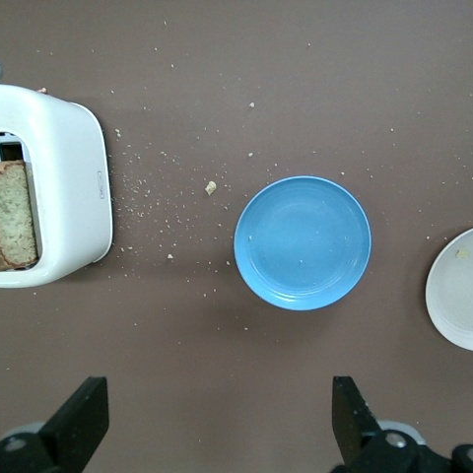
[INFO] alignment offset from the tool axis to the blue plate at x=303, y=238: 9 cm right, then 3 cm up
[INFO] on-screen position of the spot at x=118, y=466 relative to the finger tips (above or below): below
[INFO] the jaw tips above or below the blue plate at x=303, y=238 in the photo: below
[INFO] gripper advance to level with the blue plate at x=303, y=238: 41 cm
